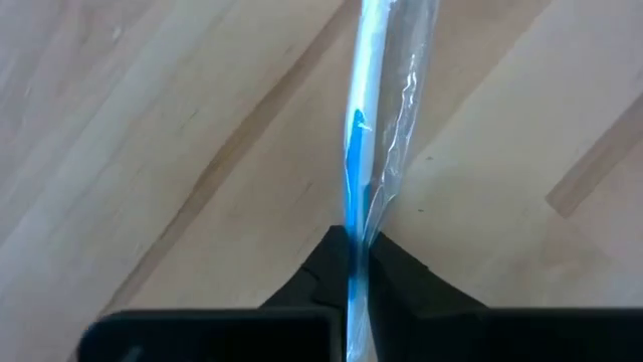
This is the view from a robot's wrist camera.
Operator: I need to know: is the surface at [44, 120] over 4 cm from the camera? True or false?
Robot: True
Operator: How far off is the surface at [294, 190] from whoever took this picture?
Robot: 9 cm
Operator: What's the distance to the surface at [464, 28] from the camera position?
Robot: 9 cm
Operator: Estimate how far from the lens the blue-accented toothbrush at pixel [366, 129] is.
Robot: 9 cm
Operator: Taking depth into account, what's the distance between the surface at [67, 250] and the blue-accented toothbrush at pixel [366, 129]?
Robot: 9 cm
